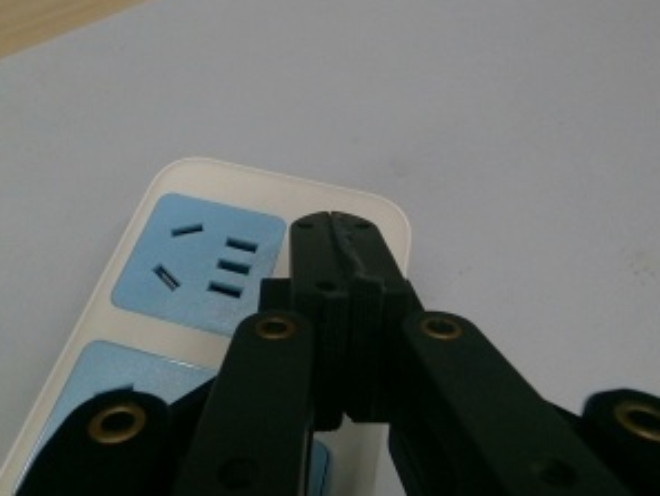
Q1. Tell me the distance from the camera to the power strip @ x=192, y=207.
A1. Estimated at 120 millimetres.

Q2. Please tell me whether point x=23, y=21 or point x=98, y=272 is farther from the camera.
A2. Point x=23, y=21 is the more distant one.

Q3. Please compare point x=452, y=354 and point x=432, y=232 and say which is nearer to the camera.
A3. Point x=452, y=354 is in front.

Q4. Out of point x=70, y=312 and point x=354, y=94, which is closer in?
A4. Point x=70, y=312.

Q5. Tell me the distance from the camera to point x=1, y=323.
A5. Somewhere near 131 millimetres.

